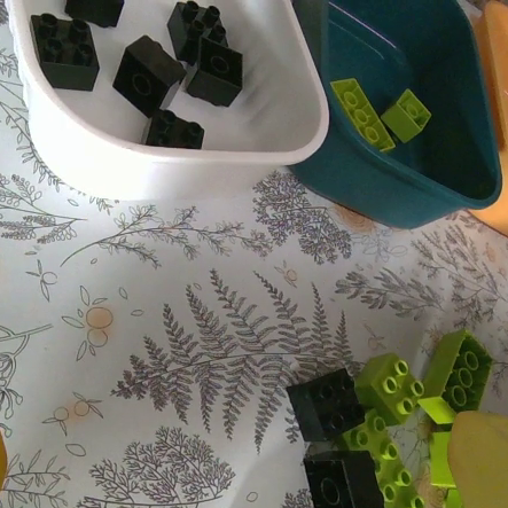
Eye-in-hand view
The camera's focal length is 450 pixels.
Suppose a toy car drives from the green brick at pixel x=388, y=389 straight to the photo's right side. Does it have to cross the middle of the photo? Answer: No.
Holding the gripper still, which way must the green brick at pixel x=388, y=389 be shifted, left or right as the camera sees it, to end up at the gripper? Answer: Left.
